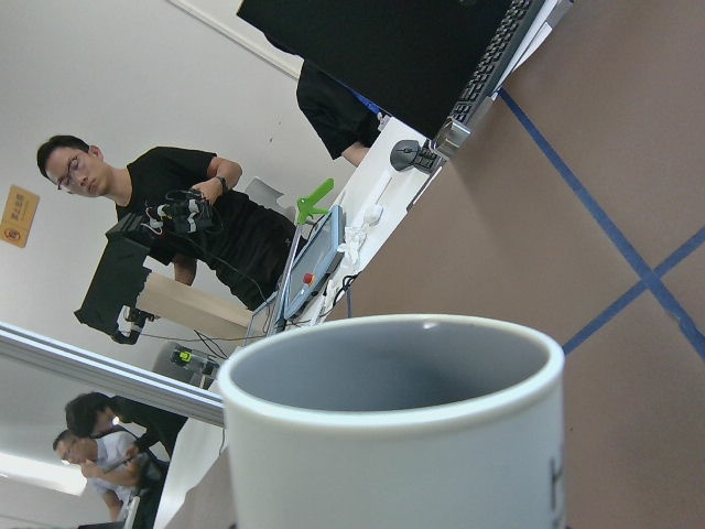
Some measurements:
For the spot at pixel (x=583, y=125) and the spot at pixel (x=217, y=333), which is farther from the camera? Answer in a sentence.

Of the spot at pixel (x=583, y=125) and the spot at pixel (x=217, y=333), the one sitting further away is the spot at pixel (x=217, y=333).

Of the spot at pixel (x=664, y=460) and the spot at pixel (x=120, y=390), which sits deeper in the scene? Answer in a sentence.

Between the spot at pixel (x=664, y=460) and the spot at pixel (x=120, y=390), the object deeper in the scene is the spot at pixel (x=120, y=390).

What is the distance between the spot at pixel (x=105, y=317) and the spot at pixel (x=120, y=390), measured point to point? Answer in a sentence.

Between the spot at pixel (x=105, y=317) and the spot at pixel (x=120, y=390), the distance is 0.823m.

